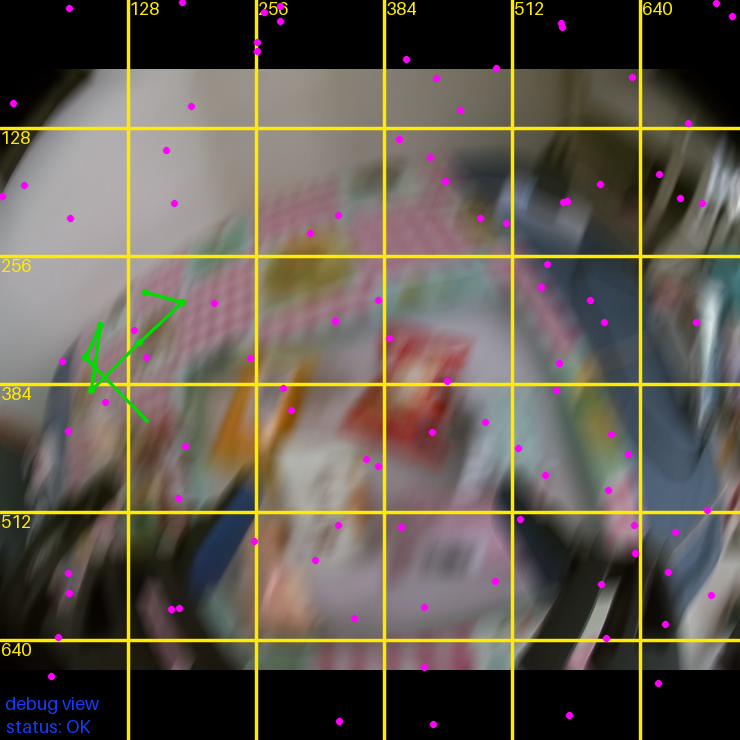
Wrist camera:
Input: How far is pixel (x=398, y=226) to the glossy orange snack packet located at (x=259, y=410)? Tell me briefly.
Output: Close to 25.0 cm.
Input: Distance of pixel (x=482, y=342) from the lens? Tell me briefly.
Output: 21.7 cm, roughly.
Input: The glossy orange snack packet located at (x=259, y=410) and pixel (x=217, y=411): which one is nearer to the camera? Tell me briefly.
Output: The glossy orange snack packet located at (x=259, y=410) is closer.
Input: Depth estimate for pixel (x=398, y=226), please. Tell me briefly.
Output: That's 28.4 cm.
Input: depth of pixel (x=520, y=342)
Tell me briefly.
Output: 20.9 cm or so.
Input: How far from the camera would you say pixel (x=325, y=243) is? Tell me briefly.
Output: About 29.1 cm.
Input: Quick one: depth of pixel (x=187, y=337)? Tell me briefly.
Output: Pixel (x=187, y=337) sits about 28.6 cm away.
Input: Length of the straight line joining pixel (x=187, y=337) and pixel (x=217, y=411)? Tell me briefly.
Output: It comes to 12.8 cm.
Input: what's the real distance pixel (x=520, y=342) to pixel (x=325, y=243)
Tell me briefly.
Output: I'd say 23.4 cm.
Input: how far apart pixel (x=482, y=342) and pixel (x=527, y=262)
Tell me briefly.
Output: 12.1 cm
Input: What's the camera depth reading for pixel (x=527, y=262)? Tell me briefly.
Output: About 24.2 cm.
